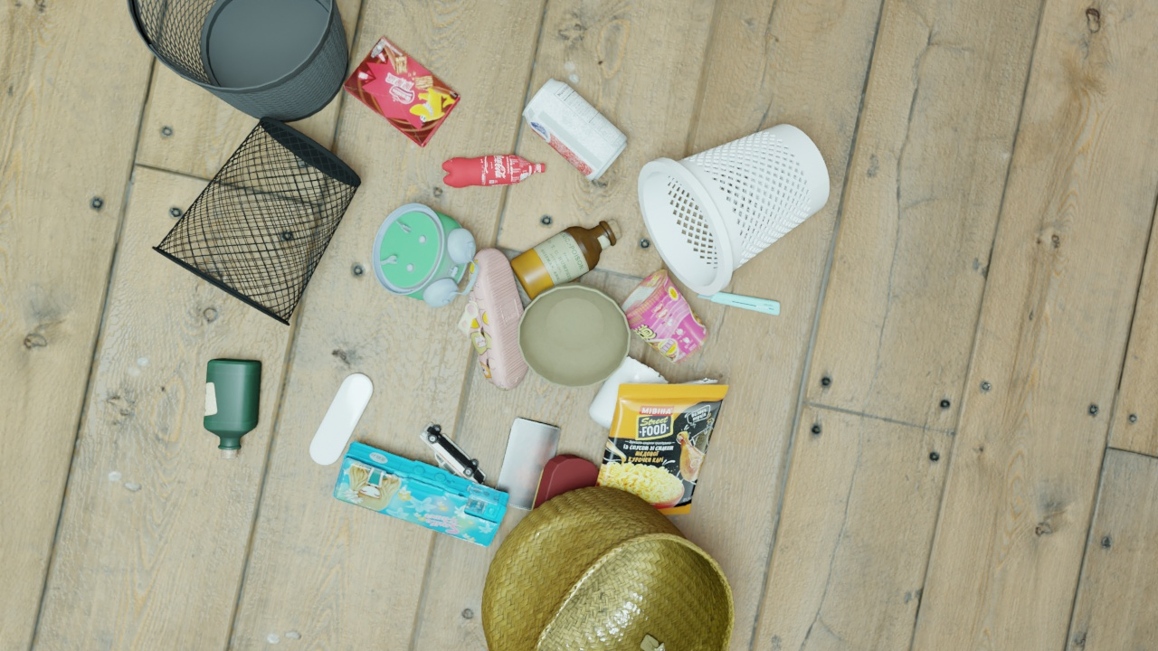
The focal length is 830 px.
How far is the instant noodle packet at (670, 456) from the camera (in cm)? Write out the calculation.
Edges: (705, 384), (664, 513)
Real size ≈ 18.7 cm
Apparent size = √((705 − 664)² + (513 − 384)²) = 135 px
Depth = focal length × real size ÷ apparent size = 830 × 18.7 ÷ 135 = 115.0 cm
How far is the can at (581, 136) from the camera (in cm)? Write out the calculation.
Edges: (535, 93), (613, 162)
Real size ≈ 14.3 cm
Apparent size = √((613 − 535)² + (162 − 93)²) = 104 px
Depth = focal length × real size ÷ apparent size = 830 × 14.3 ÷ 104 = 114.1 cm
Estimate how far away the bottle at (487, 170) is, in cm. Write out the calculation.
Edges: (446, 173), (545, 167)
Real size ≈ 13.8 cm
Apparent size = √((545 − 446)² + (173 − 167)²) = 99 px
Depth = focal length × real size ÷ apparent size = 830 × 13.8 ÷ 99 = 115.7 cm
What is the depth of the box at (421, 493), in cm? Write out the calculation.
Edges: (340, 466), (503, 518)
Real size ≈ 23.3 cm
Apparent size = √((503 − 340)² + (518 − 466)²) = 171 px
Depth = focal length × real size ÷ apparent size = 830 × 23.3 ÷ 171 = 113.1 cm
